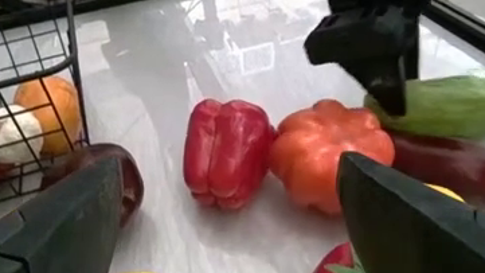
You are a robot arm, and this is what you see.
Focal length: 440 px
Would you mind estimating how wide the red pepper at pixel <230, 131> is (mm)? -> I'd estimate 60 millimetres.
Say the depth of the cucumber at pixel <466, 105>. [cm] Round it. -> 34 centimetres, roughly.
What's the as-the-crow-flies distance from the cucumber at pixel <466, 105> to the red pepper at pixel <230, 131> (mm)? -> Best guess: 191 millimetres.
